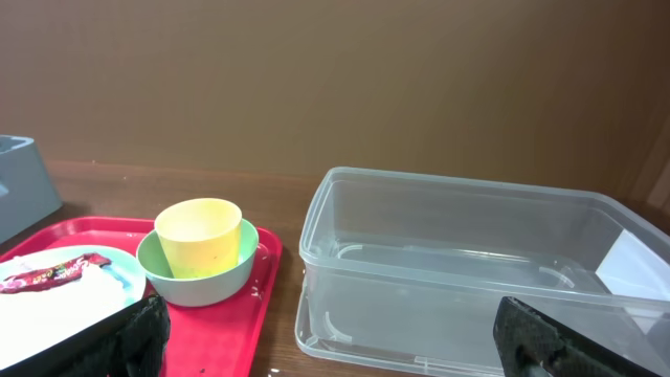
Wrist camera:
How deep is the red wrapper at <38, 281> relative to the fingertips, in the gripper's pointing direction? about 177 mm
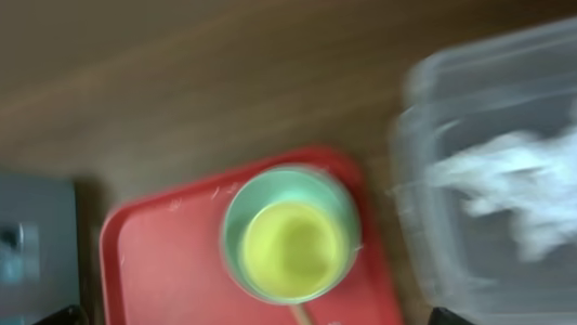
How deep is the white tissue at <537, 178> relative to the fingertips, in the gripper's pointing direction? about 180 mm
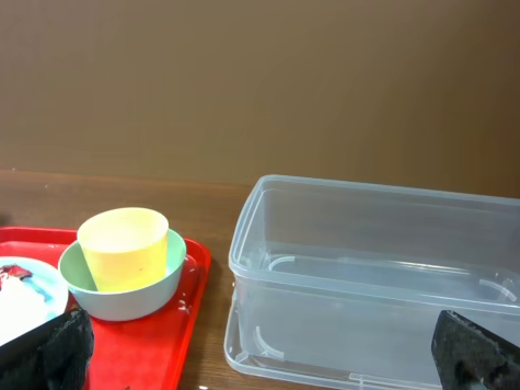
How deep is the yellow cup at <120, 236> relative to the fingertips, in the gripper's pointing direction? about 204 mm
